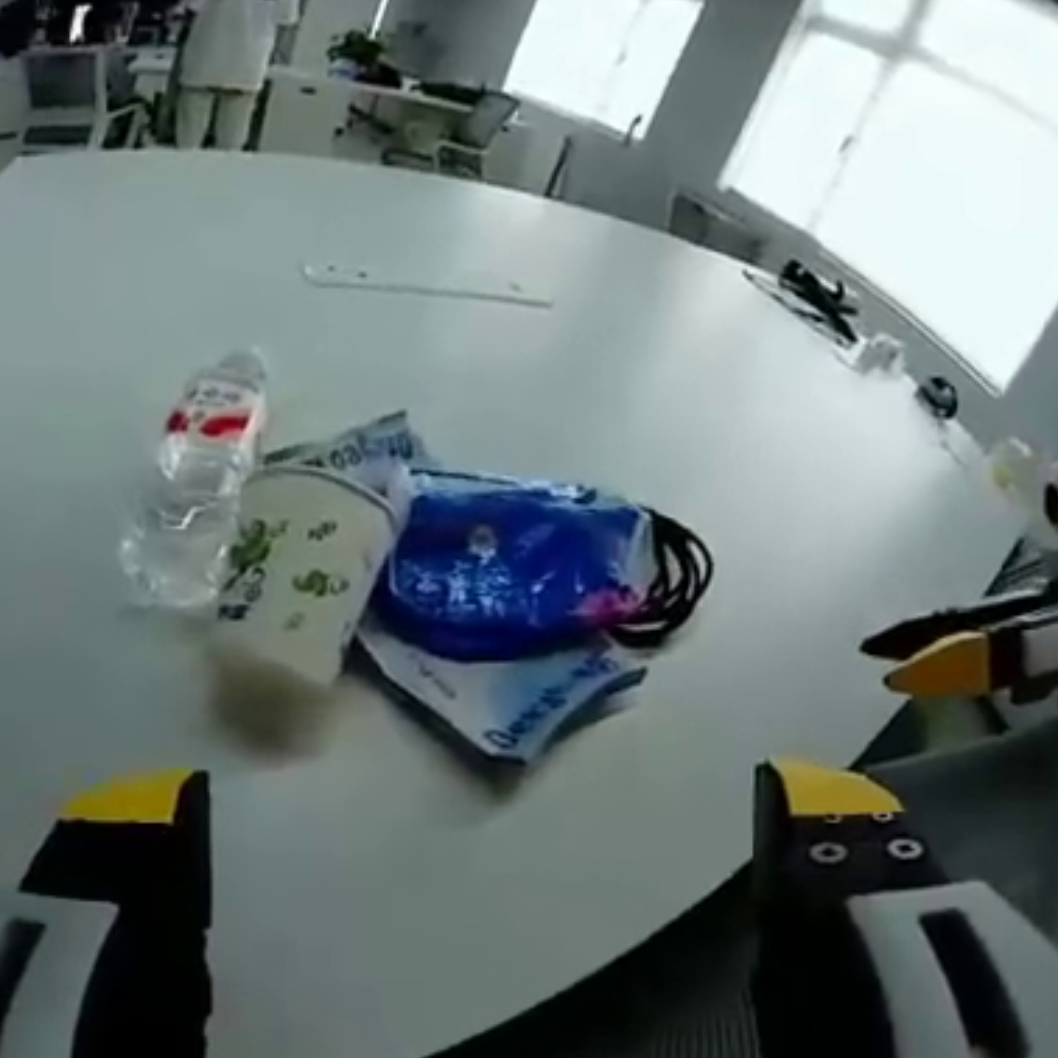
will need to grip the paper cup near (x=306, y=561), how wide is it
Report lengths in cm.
Roughly 5.8 cm.
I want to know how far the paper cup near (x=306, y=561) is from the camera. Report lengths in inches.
Its depth is about 8.4 in.
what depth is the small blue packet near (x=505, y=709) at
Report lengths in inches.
That's 10.1 in.
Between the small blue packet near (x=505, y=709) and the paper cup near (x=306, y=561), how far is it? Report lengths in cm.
It comes to 11.2 cm.
